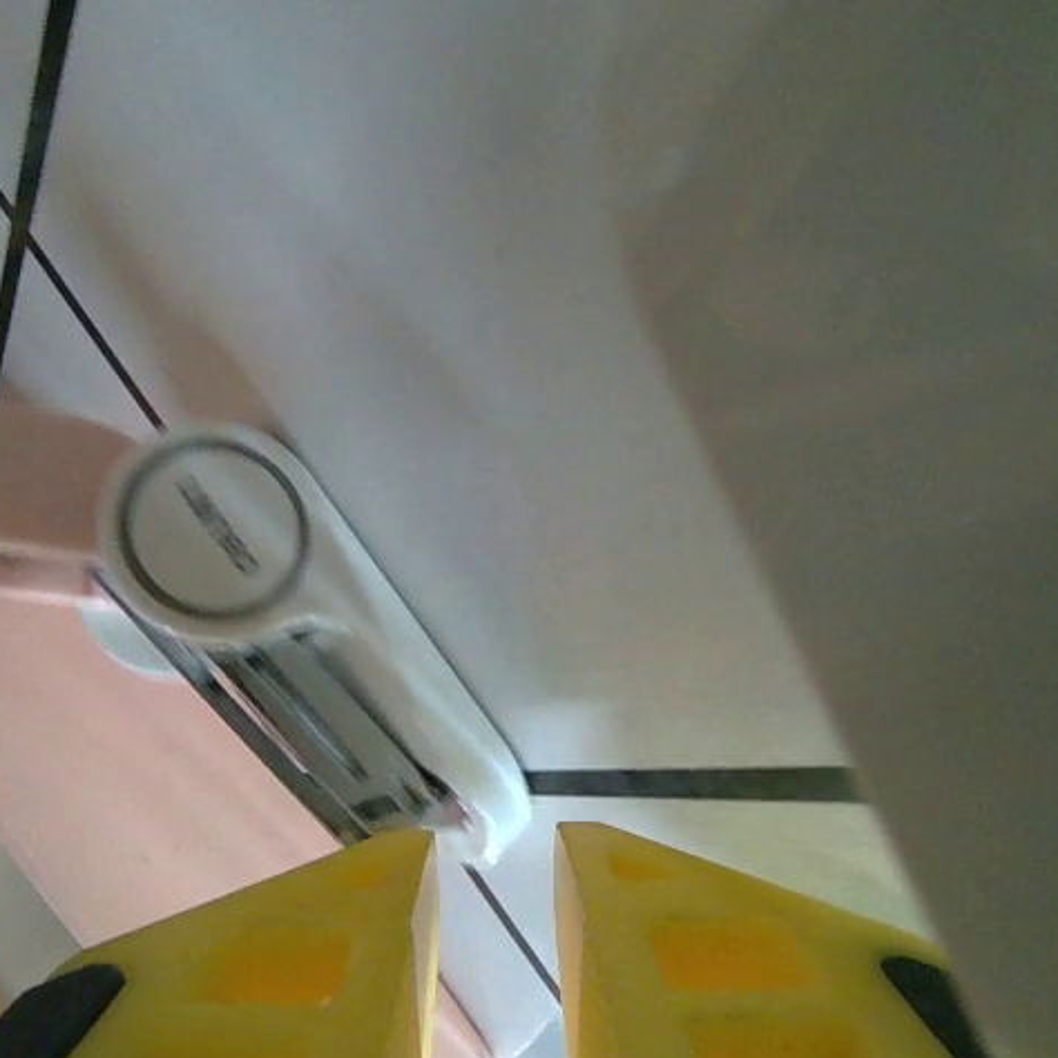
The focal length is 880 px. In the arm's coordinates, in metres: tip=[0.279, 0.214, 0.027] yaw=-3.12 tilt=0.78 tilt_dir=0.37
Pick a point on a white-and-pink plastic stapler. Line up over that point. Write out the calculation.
White-and-pink plastic stapler: at (320, 648)
Spot straight below the gripper: (585, 777)
Error right in the picture ≈ -0.031 m
Error up in the picture ≈ 0.009 m
Picture right, in the arm's axes = (cos(yaw), sin(yaw)) = (cos(-3.12), sin(-3.12)) = (-1.000, -0.022)
Picture up, in the arm's axes = (-sin(yaw), cos(yaw)) = (0.022, -1.000)
Move = error right * picture right + error up * picture up = -0.031 * (-1.000, -0.022) + 0.009 * (0.022, -1.000) = (0.031, -0.008) m
Target = tip + move = (0.279, 0.214) + (0.031, -0.008) = (0.310, 0.206) m
Length of the move = sqrt(0.031^2 + (-0.008)^2) = 0.032 m
Already lined up (within 0.02 m)? 0.032 >= 0.02, so no
